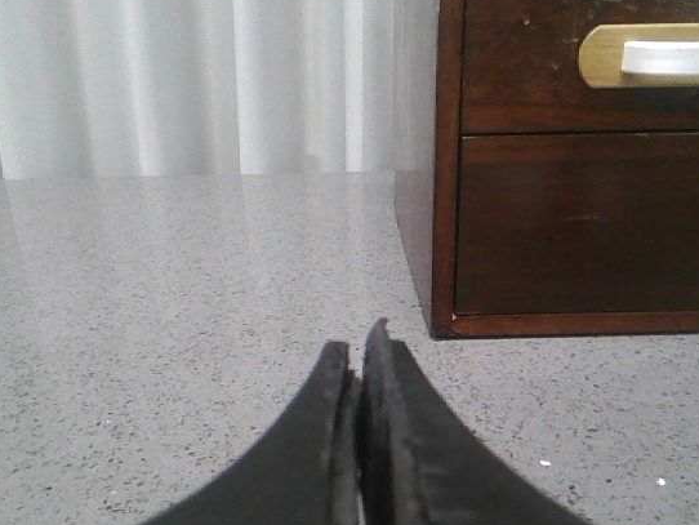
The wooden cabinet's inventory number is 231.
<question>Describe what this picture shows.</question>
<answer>A dark gripper points across a speckled grey surface toward a dark reddish-brown wooden cabinet, with a pale, vertically folded backdrop behind.</answer>
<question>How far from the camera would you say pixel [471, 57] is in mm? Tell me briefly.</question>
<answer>300 mm.</answer>
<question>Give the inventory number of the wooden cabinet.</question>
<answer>231</answer>
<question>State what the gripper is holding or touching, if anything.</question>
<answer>Nothing</answer>
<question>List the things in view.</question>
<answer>Wooden cabinet, handle, speckled surface, pale backdrop, gripper</answer>
